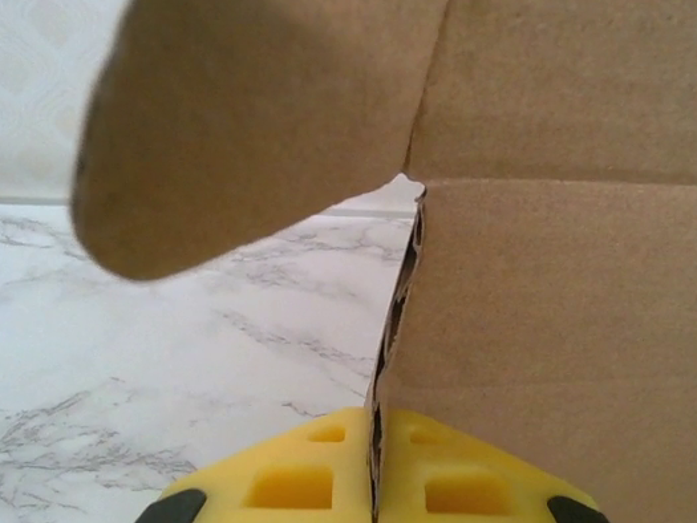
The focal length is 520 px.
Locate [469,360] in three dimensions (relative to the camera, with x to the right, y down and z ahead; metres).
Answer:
(0.025, 0.020, 0.104)

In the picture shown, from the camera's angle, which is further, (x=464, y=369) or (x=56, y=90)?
(x=56, y=90)

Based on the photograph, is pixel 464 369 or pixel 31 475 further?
pixel 31 475

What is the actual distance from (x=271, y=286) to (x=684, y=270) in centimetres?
29.0

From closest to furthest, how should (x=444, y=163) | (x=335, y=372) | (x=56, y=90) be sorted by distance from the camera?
(x=444, y=163) < (x=335, y=372) < (x=56, y=90)

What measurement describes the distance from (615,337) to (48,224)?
1.257ft

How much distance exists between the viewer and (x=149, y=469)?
25.4cm

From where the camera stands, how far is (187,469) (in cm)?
25.7

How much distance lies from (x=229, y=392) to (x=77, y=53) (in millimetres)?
248

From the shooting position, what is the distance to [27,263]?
34.6 centimetres

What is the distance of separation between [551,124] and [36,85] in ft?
1.28

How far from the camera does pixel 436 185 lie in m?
0.08

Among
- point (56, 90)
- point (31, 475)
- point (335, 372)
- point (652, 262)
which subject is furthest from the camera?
point (56, 90)

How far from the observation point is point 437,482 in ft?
0.23

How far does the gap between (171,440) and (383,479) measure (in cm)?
23.2

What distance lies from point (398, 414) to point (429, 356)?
17 mm

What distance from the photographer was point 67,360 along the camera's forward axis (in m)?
0.29

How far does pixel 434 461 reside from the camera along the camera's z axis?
0.232ft

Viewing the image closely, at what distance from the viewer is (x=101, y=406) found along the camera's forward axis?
276 millimetres

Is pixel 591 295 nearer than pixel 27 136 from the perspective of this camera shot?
Yes

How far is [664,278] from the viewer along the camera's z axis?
10.3 cm

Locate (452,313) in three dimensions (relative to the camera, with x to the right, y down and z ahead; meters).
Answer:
(0.019, 0.010, 0.095)

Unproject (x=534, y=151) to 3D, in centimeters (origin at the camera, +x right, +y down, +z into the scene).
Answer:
(2.9, -1.7, 8.0)
